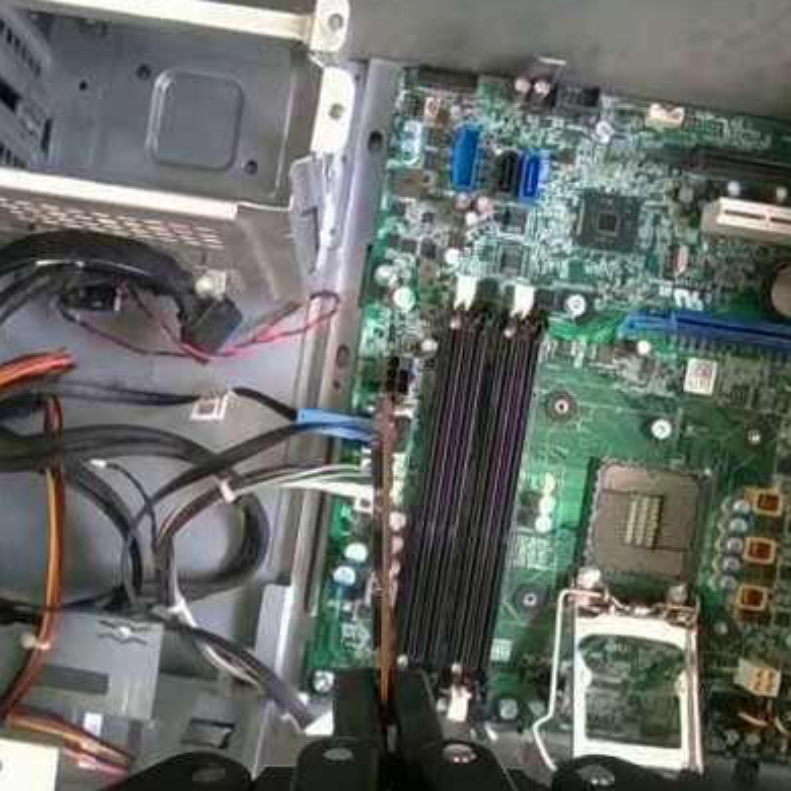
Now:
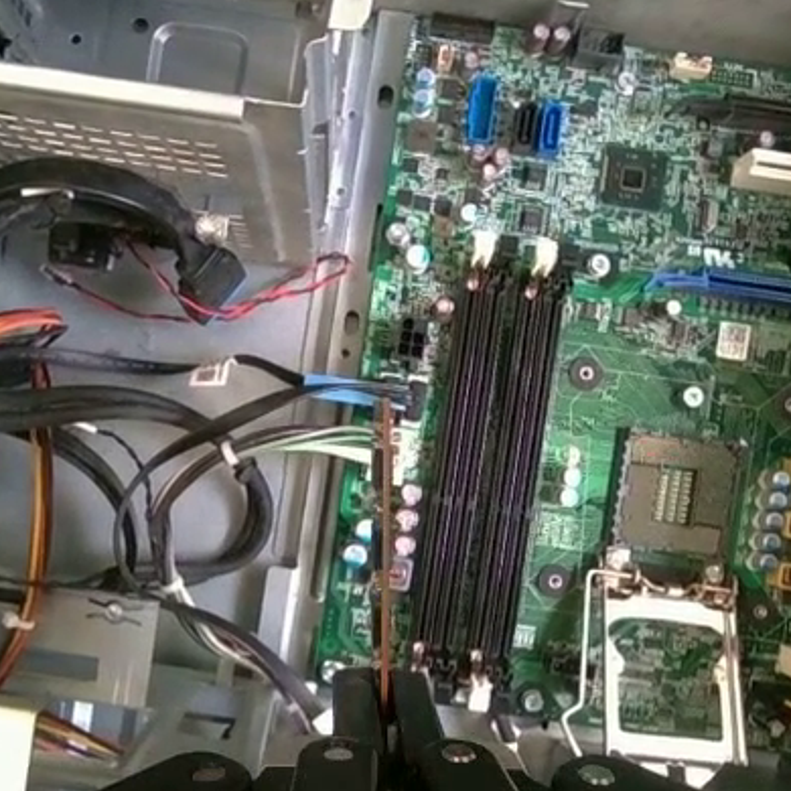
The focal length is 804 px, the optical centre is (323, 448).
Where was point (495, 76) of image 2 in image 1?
[479, 124]
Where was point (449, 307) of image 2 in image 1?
[433, 345]
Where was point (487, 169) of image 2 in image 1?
[469, 216]
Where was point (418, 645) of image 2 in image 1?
[402, 658]
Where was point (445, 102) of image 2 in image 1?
[430, 149]
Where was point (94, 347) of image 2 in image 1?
[102, 379]
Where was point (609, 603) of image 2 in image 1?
[579, 620]
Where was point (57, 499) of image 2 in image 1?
[68, 521]
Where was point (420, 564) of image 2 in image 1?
[405, 583]
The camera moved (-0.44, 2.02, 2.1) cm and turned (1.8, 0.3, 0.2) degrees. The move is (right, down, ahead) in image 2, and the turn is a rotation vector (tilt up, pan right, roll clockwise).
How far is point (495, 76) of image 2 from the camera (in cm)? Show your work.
Same point in image 1: (479, 124)
Lens distortion: small
Without the rotation = (479, 124) rotated by (-1.8, -0.3, -0.2) degrees = (472, 153)
Parallax in y = 153 − 76 = 77 px
Pixels from centre = 153 − 448 = -295 px
Depth = (focal length × move down − pixels from centre × move ahead) / parallax = (804 × 2.02 − (-295) × 2.1) / 77 = (1624.08 − (-619.5)) / 77 = 2243.58 / 77 = 29.1 cm
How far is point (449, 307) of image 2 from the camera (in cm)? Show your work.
Same point in image 1: (433, 345)
Lens distortion: small
Without the rotation = (433, 345) rotated by (-1.8, -0.3, -0.2) degrees = (428, 370)
Parallax in y = 370 − 307 = 63 px
Pixels from centre = 370 − 448 = -78 px
Depth = (focal length × move down − pixels from centre × move ahead) / parallax = (804 × 2.02 − (-78) × 2.1) / 63 = (1624.08 − (-163.8)) / 63 = 1787.88 / 63 = 28.4 cm
